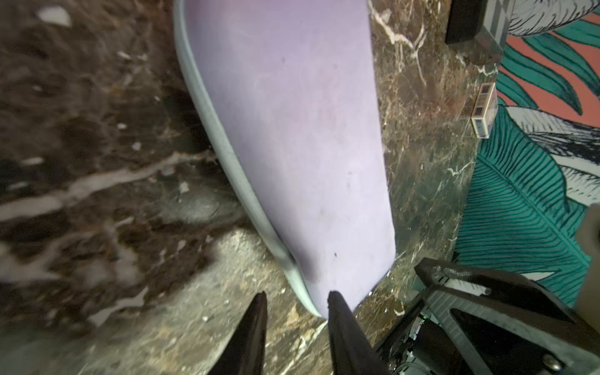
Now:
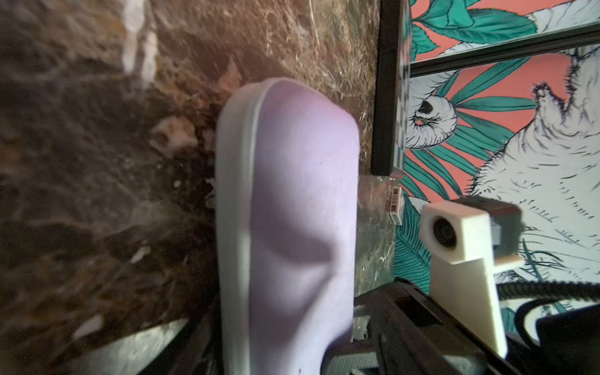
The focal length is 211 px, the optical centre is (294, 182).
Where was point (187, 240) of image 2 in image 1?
moved
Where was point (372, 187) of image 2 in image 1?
[446, 66]
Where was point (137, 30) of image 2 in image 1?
out of view
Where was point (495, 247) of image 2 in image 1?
out of view
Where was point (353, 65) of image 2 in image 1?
out of view
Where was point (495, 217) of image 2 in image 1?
out of view
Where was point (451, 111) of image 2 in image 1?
out of view
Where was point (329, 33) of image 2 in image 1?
out of view
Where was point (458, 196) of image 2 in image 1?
[599, 97]
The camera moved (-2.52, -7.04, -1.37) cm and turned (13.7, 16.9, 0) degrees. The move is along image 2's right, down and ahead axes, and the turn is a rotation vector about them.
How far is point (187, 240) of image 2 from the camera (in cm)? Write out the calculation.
In image 1: it moved, so can't triangulate
Estimated depth ≈ 8.2 cm
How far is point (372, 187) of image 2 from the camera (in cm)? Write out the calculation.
In image 1: (446, 66)
Lens distortion: small, but non-square pixels can throw off triangulation
Estimated depth ≈ 33.2 cm
